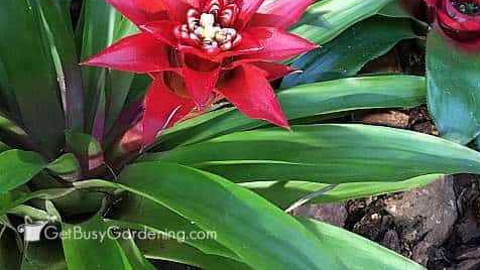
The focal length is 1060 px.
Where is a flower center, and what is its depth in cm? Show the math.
Position in the image: (211, 26)
Edge pixels: (182, 41), (239, 11)
Apparent size = √((239 - 182)² + (41 - 11)²) = 64 px
Physical size ≈ 3.9 cm
Depth = focal length × physical size / apparent size = 1060 × 3.9 / 64 = 64.6 cm
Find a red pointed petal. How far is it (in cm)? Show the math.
Position in the image: (134, 55)
Edge pixels: (83, 62), (168, 51)
Apparent size = √((168 - 83)² + (62 - 51)²) = 86 px
Physical size ≈ 5.1 cm
Depth = focal length × physical size / apparent size = 1060 × 5.1 / 86 = 62.9 cm
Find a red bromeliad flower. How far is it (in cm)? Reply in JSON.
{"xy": [202, 33], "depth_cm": 62.6}
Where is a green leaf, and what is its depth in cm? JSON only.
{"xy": [329, 154], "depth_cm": 72.7}
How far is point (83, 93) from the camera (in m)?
0.788
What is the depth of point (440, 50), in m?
0.886
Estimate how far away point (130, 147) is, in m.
0.770
